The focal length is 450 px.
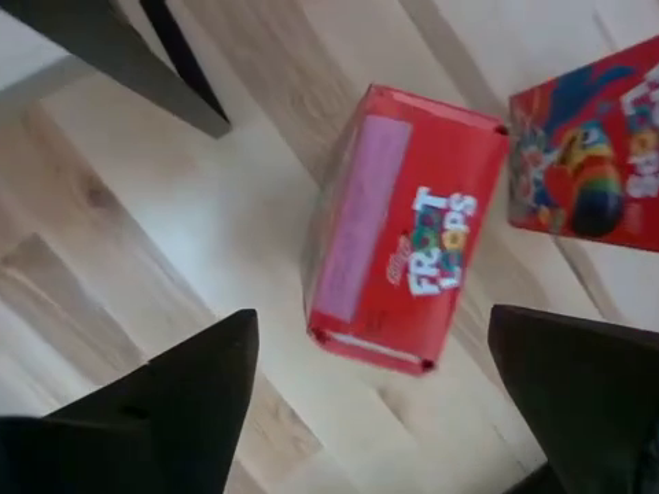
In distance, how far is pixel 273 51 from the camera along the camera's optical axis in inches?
9.26

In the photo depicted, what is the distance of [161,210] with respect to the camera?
9.42 inches

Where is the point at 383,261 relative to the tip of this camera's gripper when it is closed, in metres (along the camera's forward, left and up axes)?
(0.017, -0.005, 0.016)

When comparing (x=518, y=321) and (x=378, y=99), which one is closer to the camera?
(x=518, y=321)

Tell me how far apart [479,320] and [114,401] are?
233mm

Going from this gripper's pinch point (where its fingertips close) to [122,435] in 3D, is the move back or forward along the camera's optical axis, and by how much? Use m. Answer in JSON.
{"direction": "back", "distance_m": 0.057}

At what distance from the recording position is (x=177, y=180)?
238 millimetres

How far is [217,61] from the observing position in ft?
0.77

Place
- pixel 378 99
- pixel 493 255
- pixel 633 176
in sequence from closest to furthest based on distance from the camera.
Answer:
pixel 378 99, pixel 633 176, pixel 493 255

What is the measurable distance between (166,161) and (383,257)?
0.16 m

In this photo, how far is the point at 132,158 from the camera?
23.4 cm

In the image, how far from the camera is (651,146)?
0.509ft

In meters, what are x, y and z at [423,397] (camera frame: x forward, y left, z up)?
(0.263, -0.056, -0.090)

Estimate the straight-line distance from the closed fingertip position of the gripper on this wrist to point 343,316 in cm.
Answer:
1.9

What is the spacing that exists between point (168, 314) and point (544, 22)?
0.26m

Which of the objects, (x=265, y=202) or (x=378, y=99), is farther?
(x=265, y=202)

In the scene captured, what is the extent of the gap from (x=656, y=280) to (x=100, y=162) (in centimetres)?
32.9

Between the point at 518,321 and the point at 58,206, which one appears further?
the point at 58,206

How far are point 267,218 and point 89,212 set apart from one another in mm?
93

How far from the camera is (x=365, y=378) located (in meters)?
0.26

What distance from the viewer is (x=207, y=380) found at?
0.246 feet

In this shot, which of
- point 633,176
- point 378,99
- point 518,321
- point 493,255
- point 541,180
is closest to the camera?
point 518,321

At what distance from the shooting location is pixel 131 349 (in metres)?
0.25

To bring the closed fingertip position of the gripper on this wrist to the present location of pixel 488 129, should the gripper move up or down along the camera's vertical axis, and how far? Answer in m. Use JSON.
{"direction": "up", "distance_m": 0.053}

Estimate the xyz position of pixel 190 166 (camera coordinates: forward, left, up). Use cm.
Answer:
(23.8, 7.5, 4.3)

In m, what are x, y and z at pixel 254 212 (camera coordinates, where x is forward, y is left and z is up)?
(0.244, 0.041, 0.019)

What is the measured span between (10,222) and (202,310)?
4.30 inches
